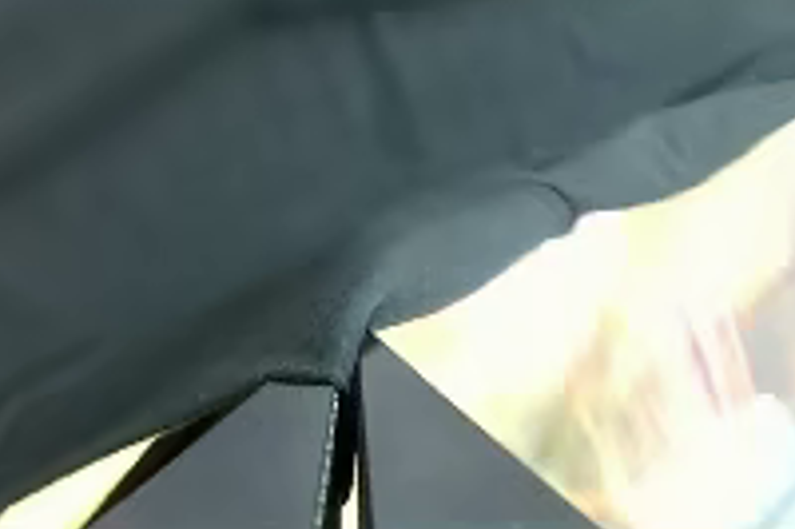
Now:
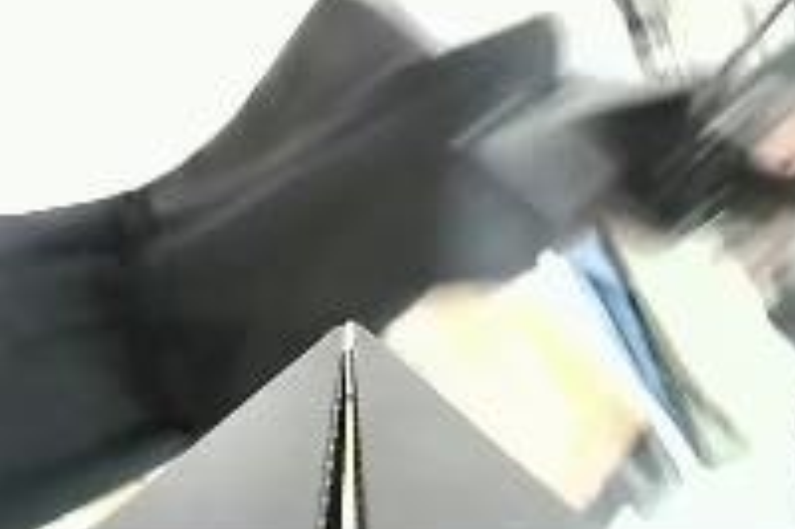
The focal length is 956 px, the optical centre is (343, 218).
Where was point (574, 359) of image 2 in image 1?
out of view
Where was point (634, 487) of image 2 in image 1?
out of view
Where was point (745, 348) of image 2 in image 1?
out of view
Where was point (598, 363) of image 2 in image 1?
out of view
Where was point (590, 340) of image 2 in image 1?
out of view
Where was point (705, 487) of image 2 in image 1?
out of view
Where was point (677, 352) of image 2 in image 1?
out of view
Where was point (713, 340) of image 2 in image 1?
out of view
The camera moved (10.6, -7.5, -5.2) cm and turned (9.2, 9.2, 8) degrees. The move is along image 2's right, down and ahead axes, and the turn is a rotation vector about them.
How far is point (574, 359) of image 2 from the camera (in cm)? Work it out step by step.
Same point in image 1: out of view, so can't triangulate
Depth by eye ≈ 83.4 cm
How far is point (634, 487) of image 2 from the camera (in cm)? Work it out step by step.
Same point in image 1: out of view, so can't triangulate
Depth by eye ≈ 84.6 cm
